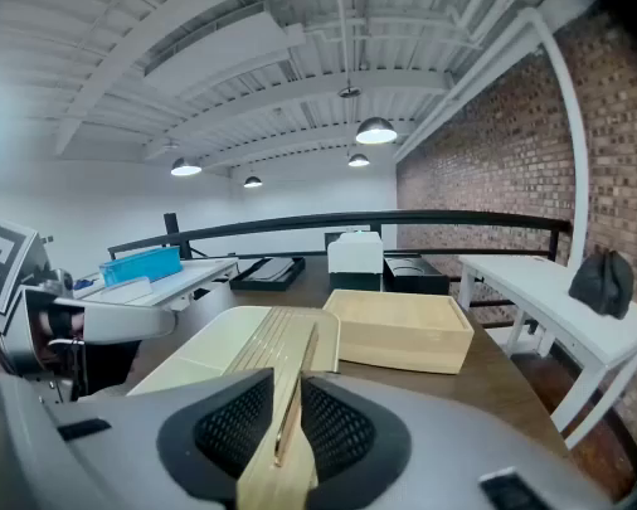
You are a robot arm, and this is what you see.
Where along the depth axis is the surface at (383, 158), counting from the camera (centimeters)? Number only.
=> 485.5
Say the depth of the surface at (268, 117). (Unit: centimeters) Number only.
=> 310.1
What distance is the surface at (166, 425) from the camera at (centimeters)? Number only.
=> 2.9
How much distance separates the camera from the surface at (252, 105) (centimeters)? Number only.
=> 228.5
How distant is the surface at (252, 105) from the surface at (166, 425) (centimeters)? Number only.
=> 327.5
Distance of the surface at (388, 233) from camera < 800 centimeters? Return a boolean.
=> true
